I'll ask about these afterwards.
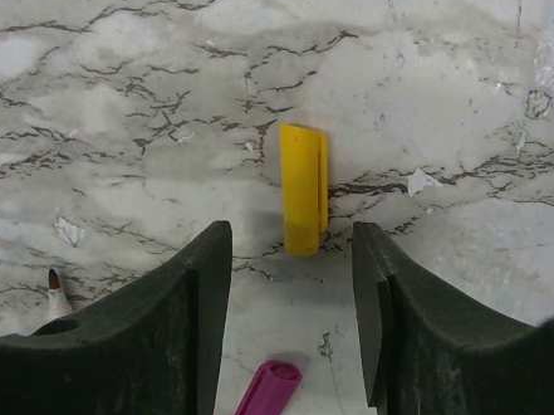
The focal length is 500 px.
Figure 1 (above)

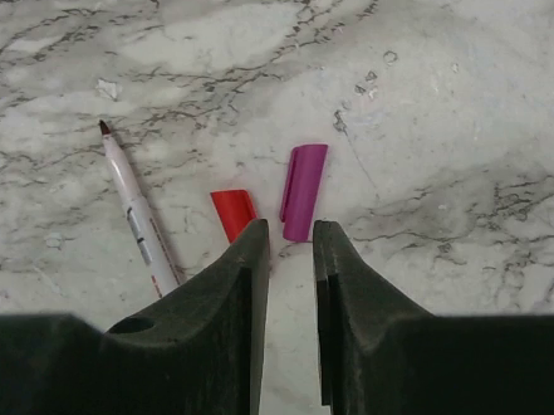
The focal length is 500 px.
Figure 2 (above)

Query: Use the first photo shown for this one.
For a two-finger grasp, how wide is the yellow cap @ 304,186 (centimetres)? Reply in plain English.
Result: It's about 1.5cm across.
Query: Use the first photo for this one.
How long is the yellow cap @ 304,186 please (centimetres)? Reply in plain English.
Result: That's around 4.2cm.
